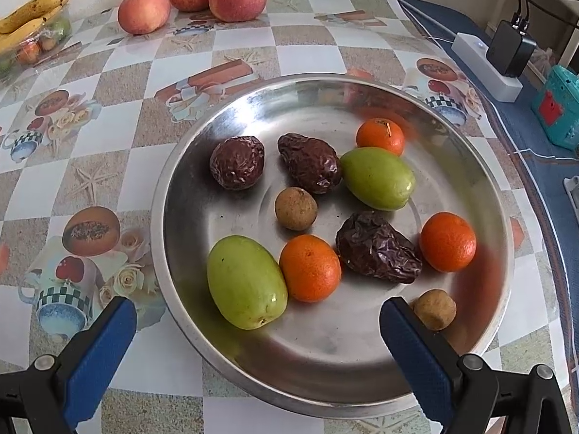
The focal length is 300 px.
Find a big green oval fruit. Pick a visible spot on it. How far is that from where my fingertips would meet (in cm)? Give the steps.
Where the fingertips would meet: at (258, 297), depth ≈ 12.9 cm
Big green oval fruit: at (246, 281), depth ≈ 14.3 cm
Forward = object depth − fingertip depth = 14.3 − 12.9 = 1.4 cm
Right of the fingertips ≈ -0.6 cm
Down from the fingertips ≈ -0.4 cm
Total distance = √(forward² + right² + down²) = √(1.4² + (-0.6)² + (-0.4)²) = 1.6 cm
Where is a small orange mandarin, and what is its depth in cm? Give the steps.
Pixel: (309, 268)
Edges: (300, 235), (321, 300)
Apparent size = √((321 − 300)² + (300 − 235)²) = 68 px
True size ≈ 3.6 cm
Distance = focal length × true size ÷ apparent size = 300 × 3.6 ÷ 68 = 15.9 cm
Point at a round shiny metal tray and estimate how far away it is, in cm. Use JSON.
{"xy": [481, 193], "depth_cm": 17.1}
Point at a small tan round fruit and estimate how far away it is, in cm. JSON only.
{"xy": [435, 309], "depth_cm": 14.3}
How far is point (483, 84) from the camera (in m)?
0.27
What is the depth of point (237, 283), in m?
0.14
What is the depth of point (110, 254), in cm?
18.9
